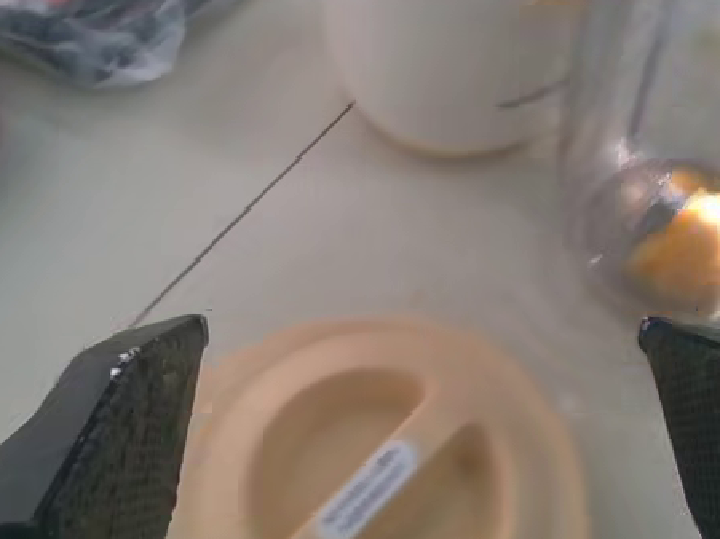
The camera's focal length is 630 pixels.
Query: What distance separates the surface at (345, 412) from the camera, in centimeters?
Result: 20.7
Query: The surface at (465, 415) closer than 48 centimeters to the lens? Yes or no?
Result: yes
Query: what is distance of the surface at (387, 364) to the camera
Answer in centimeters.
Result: 21.3
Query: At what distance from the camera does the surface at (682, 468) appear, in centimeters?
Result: 8.7
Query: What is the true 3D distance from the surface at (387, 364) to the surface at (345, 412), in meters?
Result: 0.021
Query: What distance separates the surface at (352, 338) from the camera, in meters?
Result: 0.222
